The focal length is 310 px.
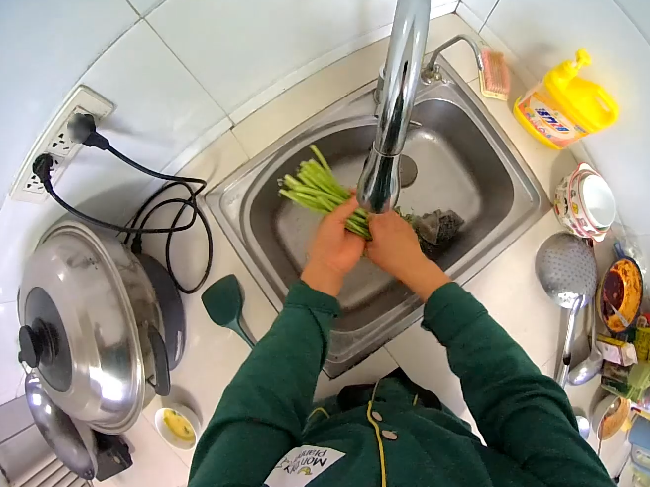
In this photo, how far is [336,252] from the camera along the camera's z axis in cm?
40.3

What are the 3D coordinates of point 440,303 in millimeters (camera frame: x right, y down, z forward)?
(136, 72, 338)

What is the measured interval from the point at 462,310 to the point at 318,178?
0.842 feet

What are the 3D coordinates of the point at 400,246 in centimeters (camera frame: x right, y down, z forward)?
(10.0, 0.4, 39.4)

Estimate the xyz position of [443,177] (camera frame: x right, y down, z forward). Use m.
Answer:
(0.285, -0.164, 0.693)

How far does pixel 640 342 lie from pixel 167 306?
1015 mm

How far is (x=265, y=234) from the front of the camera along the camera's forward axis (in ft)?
2.219

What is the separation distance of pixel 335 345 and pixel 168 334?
0.327 m

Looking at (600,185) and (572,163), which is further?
(572,163)

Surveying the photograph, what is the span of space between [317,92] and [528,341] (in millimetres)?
686

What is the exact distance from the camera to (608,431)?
41.7 cm

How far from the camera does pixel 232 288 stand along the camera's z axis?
53.1 cm

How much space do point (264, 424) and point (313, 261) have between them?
21.2cm

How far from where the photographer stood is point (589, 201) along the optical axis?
1.331 ft

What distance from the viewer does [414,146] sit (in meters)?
0.689

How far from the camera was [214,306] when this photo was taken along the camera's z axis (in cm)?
52.9

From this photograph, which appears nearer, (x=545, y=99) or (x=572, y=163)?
(x=545, y=99)

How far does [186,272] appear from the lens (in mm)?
546

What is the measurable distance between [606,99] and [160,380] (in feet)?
2.642

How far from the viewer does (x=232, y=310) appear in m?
0.518
